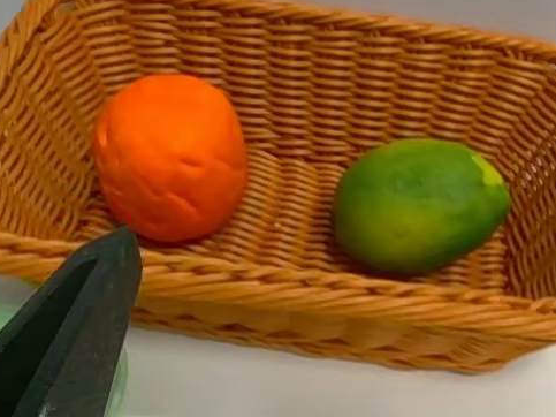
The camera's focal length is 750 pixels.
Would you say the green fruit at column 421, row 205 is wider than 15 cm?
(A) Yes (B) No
(B) No
